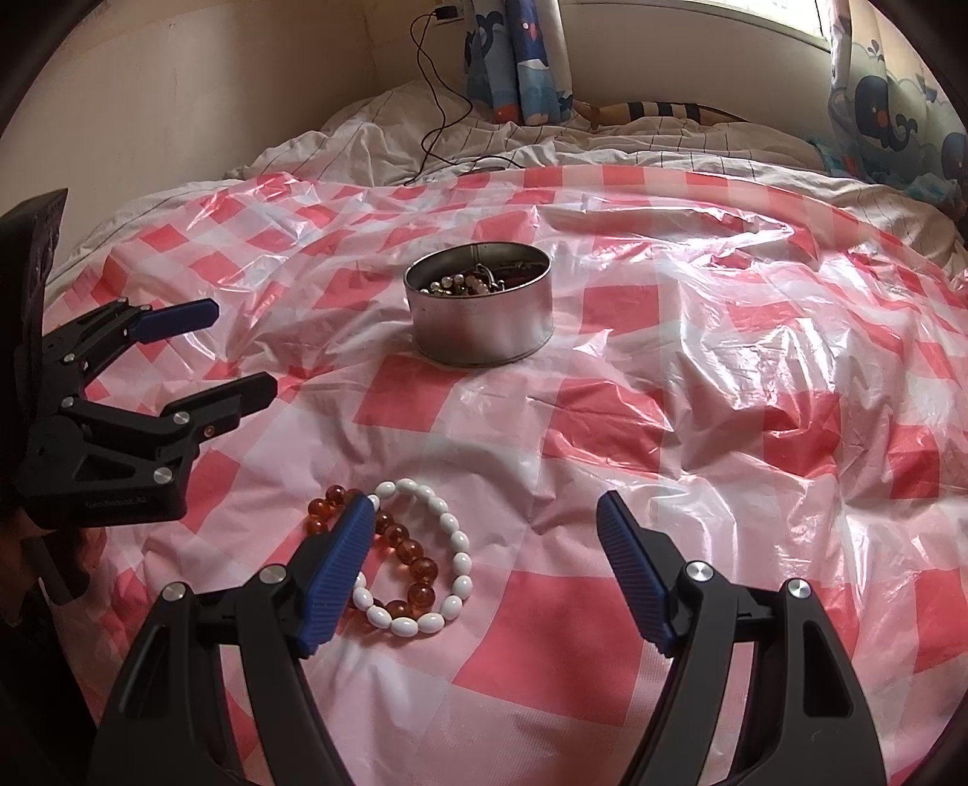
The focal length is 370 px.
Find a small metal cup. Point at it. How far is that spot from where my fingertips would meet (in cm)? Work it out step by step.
Where the fingertips would meet: at (489, 508), depth: about 12.9 cm
Small metal cup: at (465, 331), depth: about 21.6 cm
Ahead = object depth - fingertip depth = 21.6 - 12.9 = 8.7 cm
Right of the fingertips: about -1.3 cm
Down from the fingertips: about -8.0 cm
Straight-line distance = sqrt(ahead^2 + right^2 + down^2) = sqrt(8.7^2 + (-1.3)^2 + (-8.0)^2) = 11.9 cm
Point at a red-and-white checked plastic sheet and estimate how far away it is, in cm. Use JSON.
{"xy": [751, 364], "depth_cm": 16.9}
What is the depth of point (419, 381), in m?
0.212
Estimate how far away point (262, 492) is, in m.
0.183
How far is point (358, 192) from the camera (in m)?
0.545
